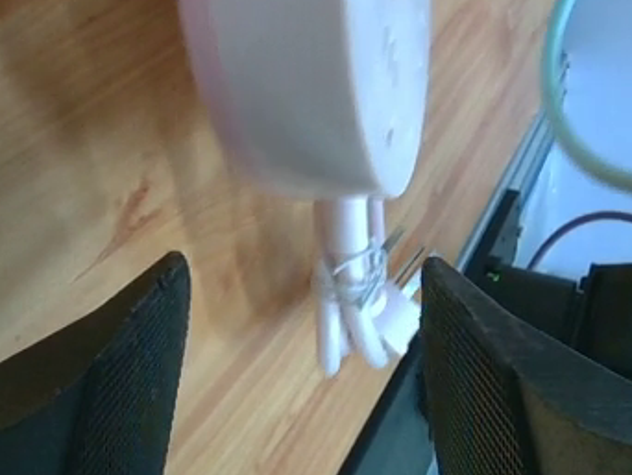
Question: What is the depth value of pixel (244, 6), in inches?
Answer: 4.2 in

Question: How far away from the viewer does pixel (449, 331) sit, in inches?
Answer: 4.6 in

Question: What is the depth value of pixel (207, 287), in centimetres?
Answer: 20.8 cm

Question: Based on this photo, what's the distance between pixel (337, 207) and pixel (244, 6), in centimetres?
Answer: 8.3 cm

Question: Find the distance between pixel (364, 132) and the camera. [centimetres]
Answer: 12.2 cm

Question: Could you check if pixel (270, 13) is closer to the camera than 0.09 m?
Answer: No

